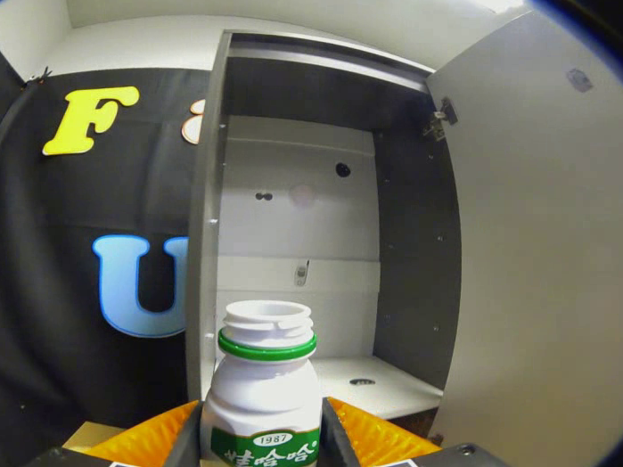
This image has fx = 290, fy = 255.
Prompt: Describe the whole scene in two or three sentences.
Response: A white bottle with a green label is between two orange gripper fingers at the bottom of the view. Behind it is a grey cabinet with a pale back panel and a door on the right. On the left, a black sheet carries colourful letters, including a yellow F and a blue U.

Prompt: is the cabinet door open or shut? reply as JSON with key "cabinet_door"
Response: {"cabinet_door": "open"}

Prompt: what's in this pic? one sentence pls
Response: A gripper with orange fingers holds a white bottle with a green band and a green label in front of a grey cabinet.

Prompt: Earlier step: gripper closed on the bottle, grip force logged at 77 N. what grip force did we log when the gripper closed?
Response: 77 N

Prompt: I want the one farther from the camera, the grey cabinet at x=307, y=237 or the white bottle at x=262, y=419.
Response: The grey cabinet.

